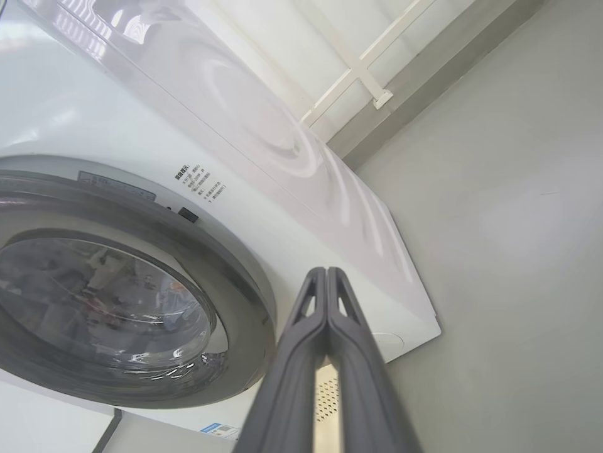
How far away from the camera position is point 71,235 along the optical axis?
1.155 feet

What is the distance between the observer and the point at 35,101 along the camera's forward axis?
0.297 metres

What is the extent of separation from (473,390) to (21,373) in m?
0.728

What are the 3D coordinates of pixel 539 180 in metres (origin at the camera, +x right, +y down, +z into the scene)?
(0.465, -0.090, 0.578)

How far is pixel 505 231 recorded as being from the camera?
1.868 feet

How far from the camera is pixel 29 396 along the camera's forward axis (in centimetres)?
140.1

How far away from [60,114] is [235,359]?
1.261 ft

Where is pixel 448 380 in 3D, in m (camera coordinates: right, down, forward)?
(0.246, 0.258, 0.481)

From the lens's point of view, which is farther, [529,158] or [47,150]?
[529,158]

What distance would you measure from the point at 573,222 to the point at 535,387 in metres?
0.280

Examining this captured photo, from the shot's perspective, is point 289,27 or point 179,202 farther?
point 289,27

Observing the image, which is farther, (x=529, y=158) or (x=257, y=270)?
(x=529, y=158)

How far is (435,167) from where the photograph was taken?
2.801 ft

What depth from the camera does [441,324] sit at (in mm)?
555

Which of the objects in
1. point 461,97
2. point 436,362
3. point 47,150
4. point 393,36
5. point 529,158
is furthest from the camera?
point 393,36

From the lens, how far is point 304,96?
1.228 m

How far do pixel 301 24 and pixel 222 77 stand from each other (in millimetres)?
745

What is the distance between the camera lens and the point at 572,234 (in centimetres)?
47.0

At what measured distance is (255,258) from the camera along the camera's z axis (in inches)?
15.91

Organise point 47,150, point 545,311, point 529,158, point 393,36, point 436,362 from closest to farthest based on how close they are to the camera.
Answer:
point 47,150 < point 545,311 < point 436,362 < point 529,158 < point 393,36

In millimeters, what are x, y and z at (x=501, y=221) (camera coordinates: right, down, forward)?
(397, -10, 590)

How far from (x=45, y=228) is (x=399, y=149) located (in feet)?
3.191

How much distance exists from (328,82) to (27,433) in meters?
2.097
